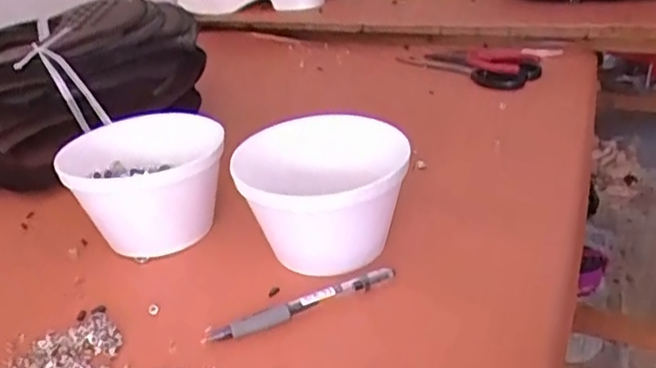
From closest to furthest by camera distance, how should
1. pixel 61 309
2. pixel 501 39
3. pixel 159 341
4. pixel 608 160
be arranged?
pixel 159 341
pixel 61 309
pixel 501 39
pixel 608 160

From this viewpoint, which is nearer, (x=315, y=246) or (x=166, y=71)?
(x=315, y=246)

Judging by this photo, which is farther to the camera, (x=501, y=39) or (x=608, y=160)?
(x=608, y=160)

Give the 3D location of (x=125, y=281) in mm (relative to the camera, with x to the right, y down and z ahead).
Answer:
(-154, 74, 484)

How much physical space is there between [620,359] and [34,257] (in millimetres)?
1015

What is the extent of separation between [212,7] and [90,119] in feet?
1.522

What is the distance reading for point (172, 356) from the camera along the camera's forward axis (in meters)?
0.407

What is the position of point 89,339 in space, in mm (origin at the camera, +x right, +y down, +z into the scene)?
(-158, 103, 421)

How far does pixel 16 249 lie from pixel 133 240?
115mm

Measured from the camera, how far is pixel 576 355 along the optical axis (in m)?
1.153

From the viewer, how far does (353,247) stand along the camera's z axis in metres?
0.438

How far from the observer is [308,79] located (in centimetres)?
83.4

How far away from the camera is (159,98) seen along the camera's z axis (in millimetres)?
621

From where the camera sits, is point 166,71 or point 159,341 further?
point 166,71

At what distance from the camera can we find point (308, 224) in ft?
1.407

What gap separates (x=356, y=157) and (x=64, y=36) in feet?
1.117

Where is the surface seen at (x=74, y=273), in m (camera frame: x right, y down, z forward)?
(-0.198, 0.070, 0.498)

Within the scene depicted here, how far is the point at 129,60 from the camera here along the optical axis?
60.4cm

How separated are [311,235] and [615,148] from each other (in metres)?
1.029

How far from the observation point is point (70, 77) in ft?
1.922

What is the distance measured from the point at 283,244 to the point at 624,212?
3.538 feet

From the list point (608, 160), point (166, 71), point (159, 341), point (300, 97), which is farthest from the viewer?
point (608, 160)

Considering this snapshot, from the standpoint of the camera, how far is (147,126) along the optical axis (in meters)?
0.539
